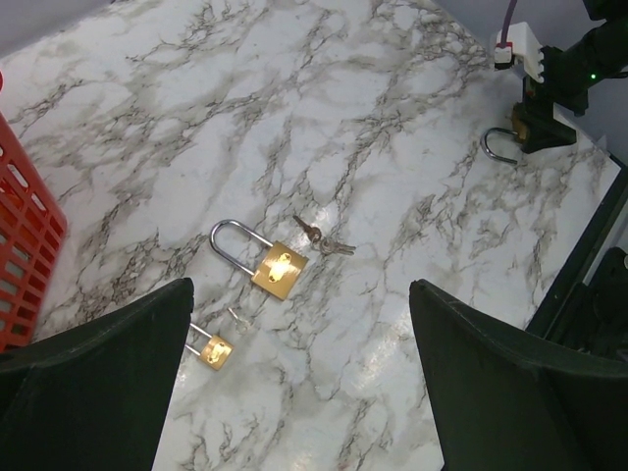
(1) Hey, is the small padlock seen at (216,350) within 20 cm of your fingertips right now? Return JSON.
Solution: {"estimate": false}
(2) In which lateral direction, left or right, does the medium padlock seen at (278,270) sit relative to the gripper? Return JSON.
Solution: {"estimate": "left"}
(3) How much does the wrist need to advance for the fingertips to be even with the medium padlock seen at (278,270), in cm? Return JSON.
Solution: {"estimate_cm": 17.5}
